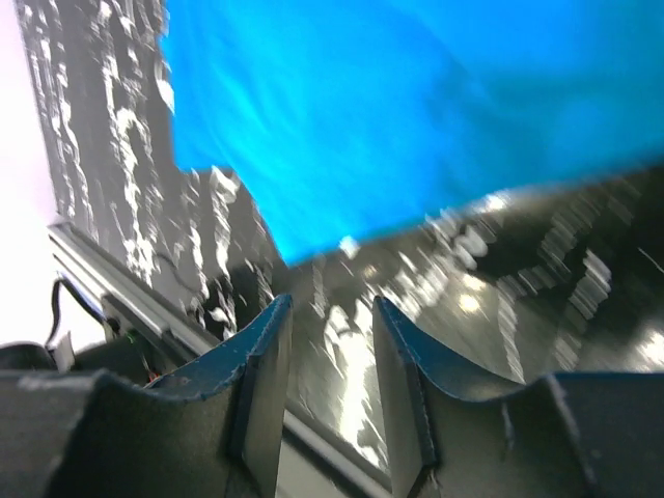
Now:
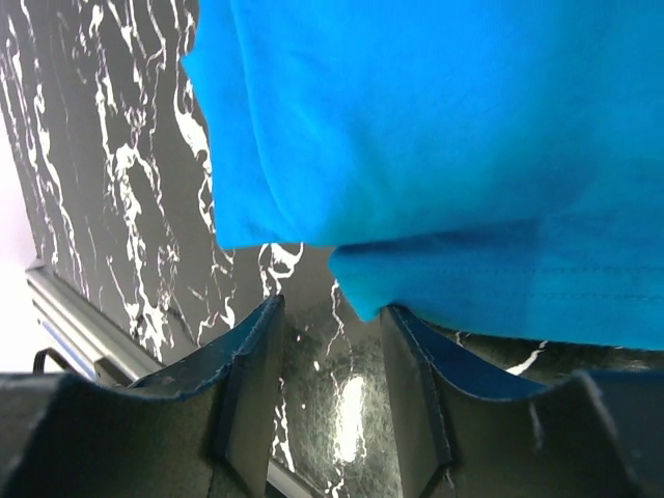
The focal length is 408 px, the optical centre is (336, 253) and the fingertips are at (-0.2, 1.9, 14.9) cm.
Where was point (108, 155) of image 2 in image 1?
[114, 119]
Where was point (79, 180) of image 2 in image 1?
[92, 142]
